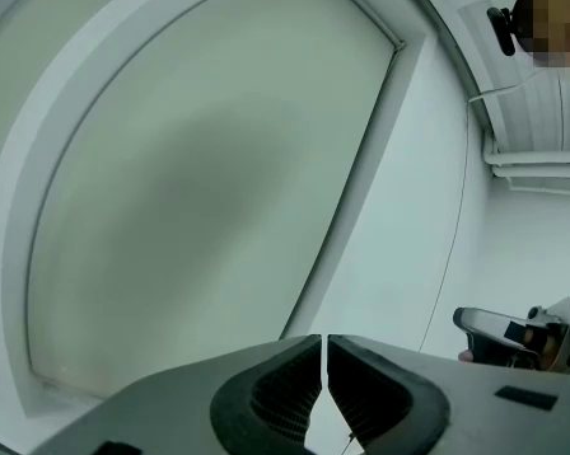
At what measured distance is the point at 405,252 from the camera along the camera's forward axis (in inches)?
25.07

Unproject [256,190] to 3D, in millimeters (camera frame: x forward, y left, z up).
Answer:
(590, 88, 114)

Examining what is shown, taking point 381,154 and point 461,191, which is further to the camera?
point 461,191

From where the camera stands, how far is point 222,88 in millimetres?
531

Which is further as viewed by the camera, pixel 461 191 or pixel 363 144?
pixel 461 191

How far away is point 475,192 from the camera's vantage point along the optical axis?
98.0cm

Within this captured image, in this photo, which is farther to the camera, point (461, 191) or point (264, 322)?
point (461, 191)

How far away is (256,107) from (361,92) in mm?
523

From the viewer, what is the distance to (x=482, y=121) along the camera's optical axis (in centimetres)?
105.3

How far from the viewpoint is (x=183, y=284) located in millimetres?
496

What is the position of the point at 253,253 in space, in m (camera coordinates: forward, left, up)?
(0.579, 0.094, -0.077)

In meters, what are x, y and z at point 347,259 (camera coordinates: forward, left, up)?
(0.525, -0.179, -0.093)

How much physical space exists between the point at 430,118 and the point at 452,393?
103.9 cm

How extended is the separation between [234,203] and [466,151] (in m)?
1.409

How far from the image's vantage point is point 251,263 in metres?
0.574

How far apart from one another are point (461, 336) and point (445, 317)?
41.2 cm

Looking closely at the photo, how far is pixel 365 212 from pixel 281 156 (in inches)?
12.75

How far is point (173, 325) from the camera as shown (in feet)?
1.562

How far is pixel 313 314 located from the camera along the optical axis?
1.679 feet

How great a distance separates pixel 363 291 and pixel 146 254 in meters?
0.630

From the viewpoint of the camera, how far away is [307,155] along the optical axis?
656mm
